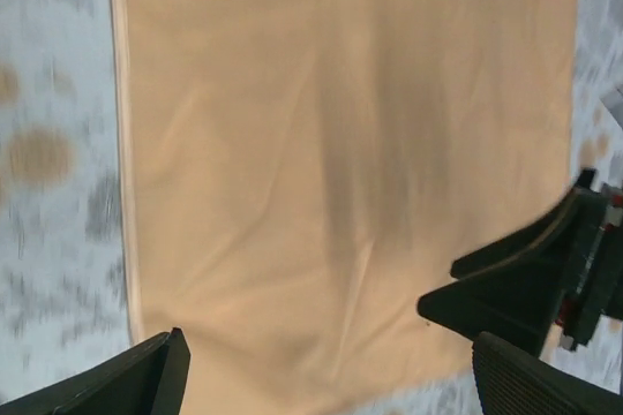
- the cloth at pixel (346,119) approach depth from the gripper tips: 24.9 centimeters
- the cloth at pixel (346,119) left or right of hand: right
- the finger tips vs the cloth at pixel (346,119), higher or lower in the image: lower
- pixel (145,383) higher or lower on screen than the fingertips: lower
